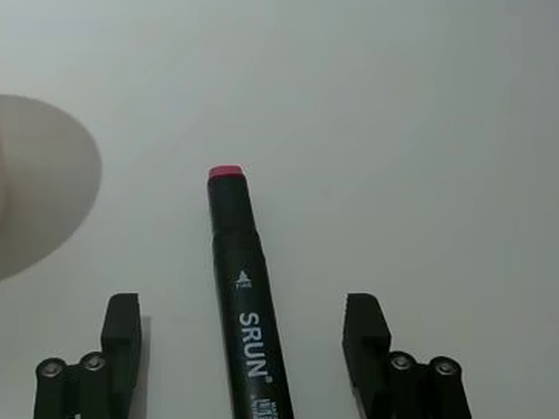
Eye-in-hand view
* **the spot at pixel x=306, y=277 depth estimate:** 20 centimeters.
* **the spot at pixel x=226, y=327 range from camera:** 16 centimeters.
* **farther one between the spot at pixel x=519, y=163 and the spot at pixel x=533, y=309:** The spot at pixel x=519, y=163.
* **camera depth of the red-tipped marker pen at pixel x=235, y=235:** 18 centimeters.
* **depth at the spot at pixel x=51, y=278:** 18 centimeters.
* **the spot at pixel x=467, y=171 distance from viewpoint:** 23 centimeters.
